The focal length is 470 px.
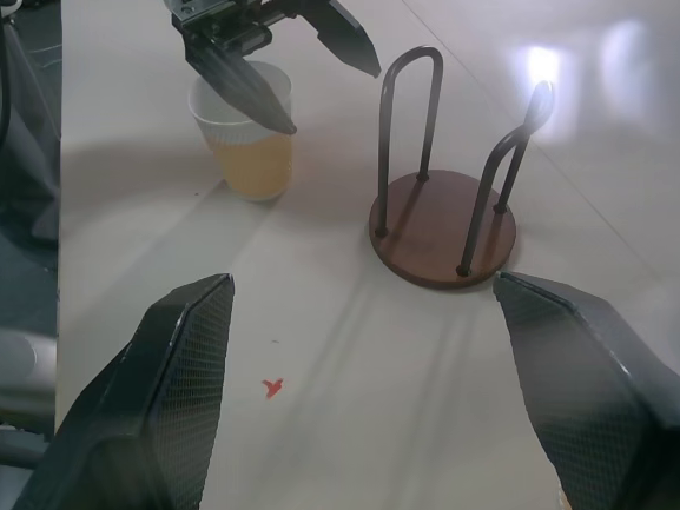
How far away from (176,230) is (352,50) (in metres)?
0.182

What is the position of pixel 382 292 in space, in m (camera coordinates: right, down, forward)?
(0.028, 0.025, 0.311)

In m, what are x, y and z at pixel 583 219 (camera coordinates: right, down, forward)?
(0.175, -0.025, 0.340)

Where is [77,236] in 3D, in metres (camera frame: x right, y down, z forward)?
(-0.202, -0.014, 0.349)

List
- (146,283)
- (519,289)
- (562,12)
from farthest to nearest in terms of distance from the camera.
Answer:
(562,12) → (146,283) → (519,289)

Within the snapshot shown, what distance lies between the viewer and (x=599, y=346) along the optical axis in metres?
0.070

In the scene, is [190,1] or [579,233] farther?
[579,233]

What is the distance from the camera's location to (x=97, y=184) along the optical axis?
1.242 feet

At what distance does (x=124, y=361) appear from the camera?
0.218 ft

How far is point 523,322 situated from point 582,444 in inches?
0.98

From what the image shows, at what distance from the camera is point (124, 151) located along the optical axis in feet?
1.310

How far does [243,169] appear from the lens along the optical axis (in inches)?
13.13

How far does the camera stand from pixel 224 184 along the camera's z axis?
0.372m

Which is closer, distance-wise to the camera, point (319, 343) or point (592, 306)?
point (592, 306)

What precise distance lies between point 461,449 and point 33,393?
387 millimetres

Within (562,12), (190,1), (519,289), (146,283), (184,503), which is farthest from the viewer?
(562,12)

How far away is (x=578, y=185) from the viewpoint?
359 millimetres

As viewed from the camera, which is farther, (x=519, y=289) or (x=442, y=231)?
(x=442, y=231)

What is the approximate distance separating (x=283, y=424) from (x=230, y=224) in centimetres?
15.4

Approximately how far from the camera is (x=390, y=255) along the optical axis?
1.050 ft

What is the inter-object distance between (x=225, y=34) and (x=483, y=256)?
0.213 m

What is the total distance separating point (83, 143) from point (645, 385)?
1.492 feet

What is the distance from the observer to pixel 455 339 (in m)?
0.291
